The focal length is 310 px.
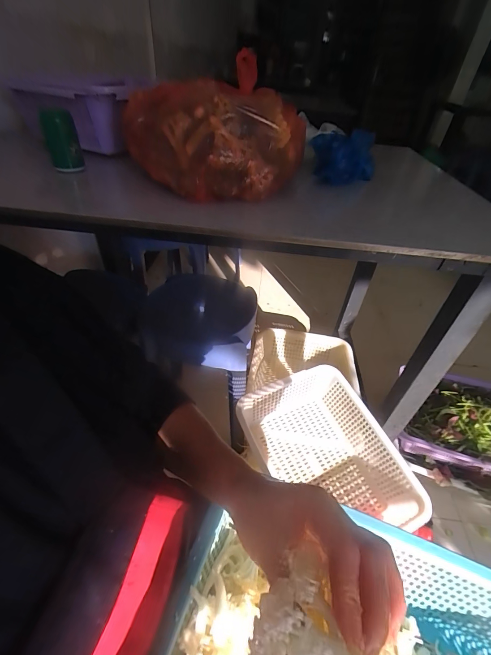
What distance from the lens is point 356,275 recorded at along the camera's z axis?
117.9 cm

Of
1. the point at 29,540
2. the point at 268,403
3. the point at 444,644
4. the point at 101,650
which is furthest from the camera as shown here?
the point at 268,403

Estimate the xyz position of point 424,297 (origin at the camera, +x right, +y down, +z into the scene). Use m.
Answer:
(0.880, -0.149, 1.519)

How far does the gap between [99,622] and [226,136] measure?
487 millimetres

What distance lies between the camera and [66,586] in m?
0.184

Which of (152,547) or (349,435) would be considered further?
(349,435)

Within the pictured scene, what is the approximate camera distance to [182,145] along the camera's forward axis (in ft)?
1.370

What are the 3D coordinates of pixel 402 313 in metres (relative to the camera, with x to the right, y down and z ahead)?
(0.813, -0.073, 1.600)

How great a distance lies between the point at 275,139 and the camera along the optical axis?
1.427 ft

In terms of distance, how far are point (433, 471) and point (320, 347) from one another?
500mm

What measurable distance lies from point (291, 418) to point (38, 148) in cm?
84.6

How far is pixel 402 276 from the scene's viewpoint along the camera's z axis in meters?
1.516

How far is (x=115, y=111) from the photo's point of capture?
54.1cm

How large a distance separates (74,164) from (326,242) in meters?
0.444

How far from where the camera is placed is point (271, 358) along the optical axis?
1152mm

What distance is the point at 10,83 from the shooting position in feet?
1.948

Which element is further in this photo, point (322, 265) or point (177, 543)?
point (322, 265)

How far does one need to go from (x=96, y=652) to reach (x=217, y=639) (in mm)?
114

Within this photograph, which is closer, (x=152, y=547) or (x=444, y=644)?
(x=152, y=547)

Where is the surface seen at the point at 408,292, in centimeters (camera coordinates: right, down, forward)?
(81.6, -17.3, 154.3)

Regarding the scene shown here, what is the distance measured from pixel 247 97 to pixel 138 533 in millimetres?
575

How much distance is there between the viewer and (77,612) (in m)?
0.187

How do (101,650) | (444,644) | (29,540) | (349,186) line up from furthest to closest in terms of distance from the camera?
(349,186)
(444,644)
(101,650)
(29,540)
